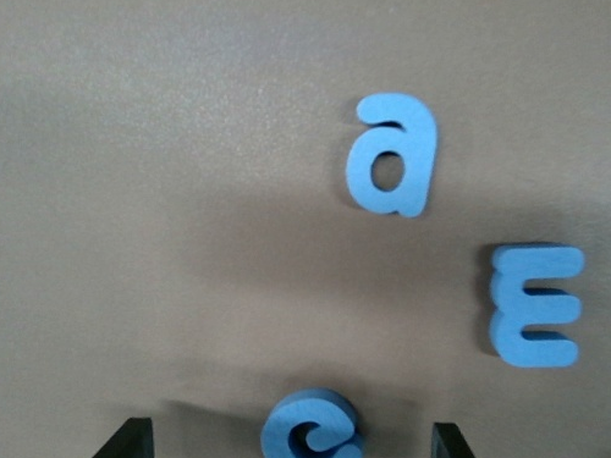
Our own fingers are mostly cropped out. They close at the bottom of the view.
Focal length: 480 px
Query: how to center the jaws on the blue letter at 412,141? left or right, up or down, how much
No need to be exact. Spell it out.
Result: thirty-five millimetres right / ninety-nine millimetres up
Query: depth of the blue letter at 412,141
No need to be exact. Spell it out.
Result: one hundred thirty-two millimetres
